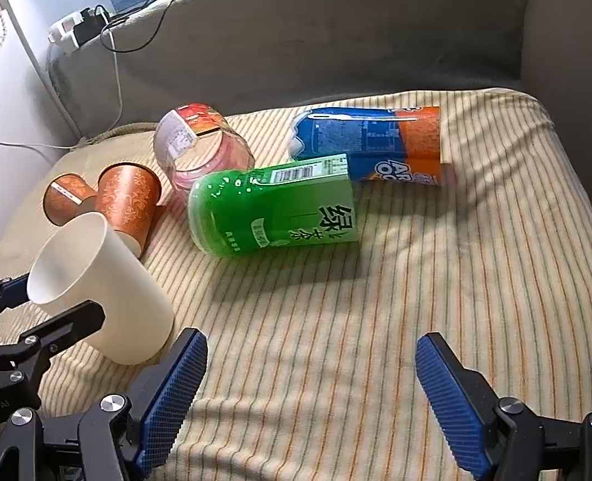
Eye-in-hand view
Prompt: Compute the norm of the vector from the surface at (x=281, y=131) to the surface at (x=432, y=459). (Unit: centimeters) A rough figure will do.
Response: That's roughly 36 cm.

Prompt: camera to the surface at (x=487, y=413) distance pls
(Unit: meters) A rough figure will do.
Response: Looks like 0.06 m.

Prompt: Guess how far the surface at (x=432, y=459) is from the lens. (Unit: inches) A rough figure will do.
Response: About 5 in from the camera.

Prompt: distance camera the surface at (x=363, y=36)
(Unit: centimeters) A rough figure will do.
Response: 38 cm.

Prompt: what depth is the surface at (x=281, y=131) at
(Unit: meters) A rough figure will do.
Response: About 0.39 m.

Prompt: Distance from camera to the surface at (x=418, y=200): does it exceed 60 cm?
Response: no

